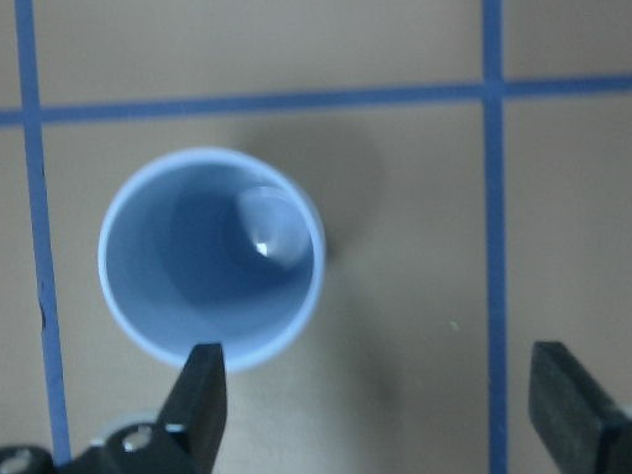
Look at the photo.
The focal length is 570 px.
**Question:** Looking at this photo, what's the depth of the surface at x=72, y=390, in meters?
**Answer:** 0.31

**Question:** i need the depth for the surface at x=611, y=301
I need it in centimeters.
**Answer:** 29

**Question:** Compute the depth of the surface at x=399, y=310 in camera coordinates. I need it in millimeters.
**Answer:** 294

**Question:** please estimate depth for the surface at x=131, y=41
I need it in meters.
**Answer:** 0.30

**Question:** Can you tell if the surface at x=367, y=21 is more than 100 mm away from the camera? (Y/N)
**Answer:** Y.

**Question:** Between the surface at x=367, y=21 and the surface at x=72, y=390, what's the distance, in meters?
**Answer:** 0.25

